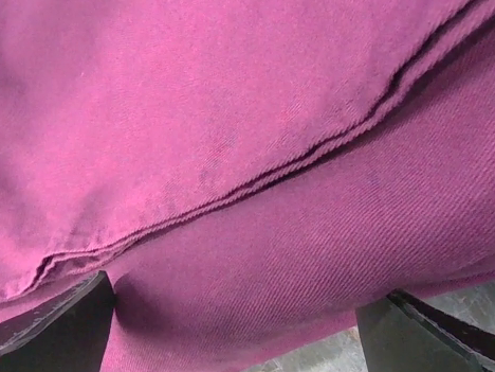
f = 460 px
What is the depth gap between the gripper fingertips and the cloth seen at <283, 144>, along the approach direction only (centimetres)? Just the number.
0.6
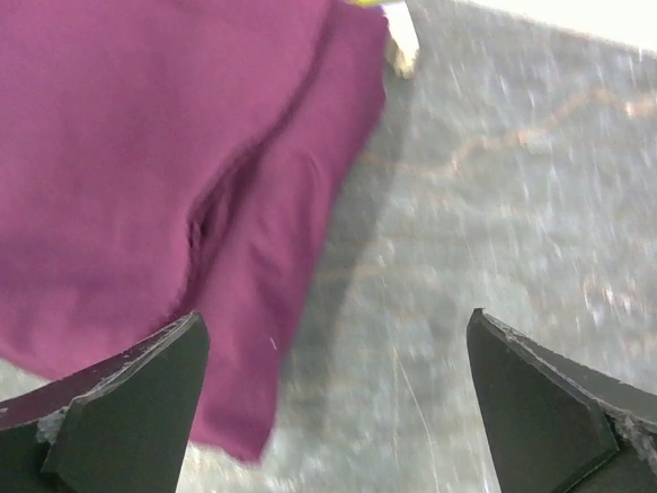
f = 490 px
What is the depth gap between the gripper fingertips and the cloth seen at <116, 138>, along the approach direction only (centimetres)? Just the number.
19.2
